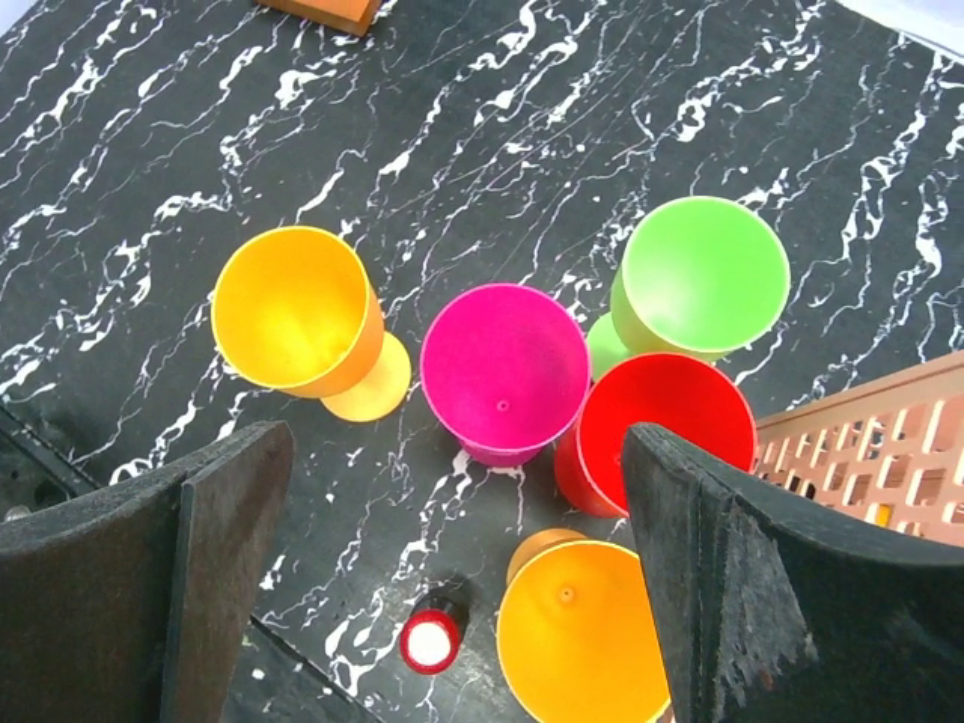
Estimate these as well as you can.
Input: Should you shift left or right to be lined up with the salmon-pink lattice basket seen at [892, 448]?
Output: Right
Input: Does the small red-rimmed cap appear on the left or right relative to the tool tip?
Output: Left
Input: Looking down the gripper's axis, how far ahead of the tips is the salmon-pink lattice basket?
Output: Around 0.038 m
